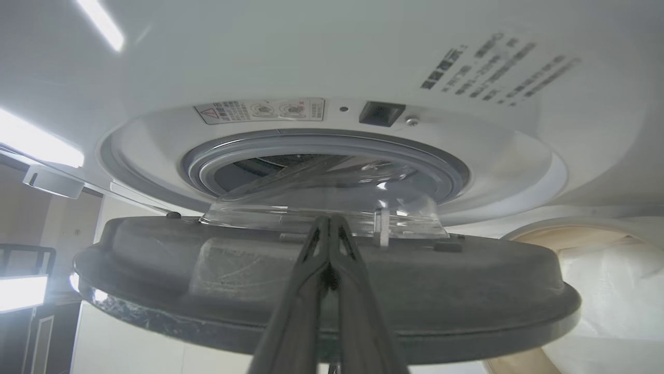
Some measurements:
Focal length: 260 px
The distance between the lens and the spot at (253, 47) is 3.8 inches.
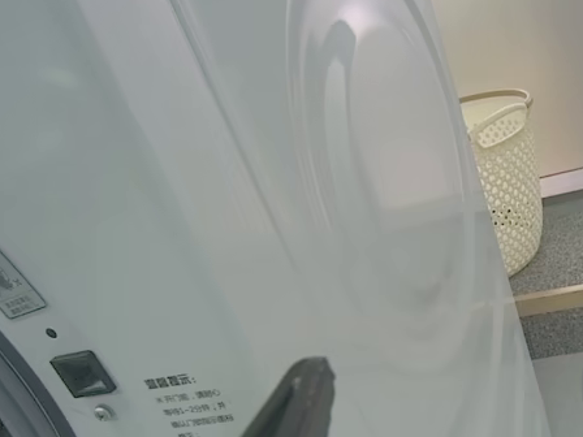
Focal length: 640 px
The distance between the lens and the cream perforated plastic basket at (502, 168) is 34.0 inches.
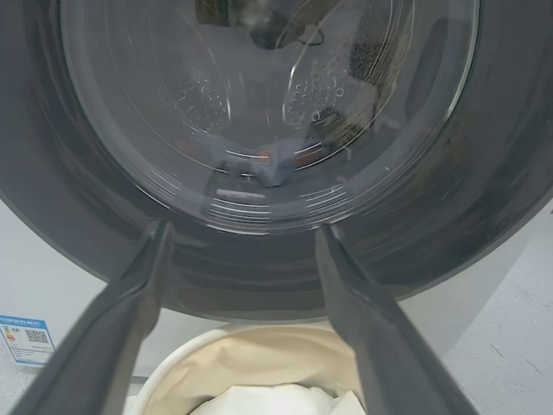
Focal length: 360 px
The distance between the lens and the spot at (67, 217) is 11.7 inches.
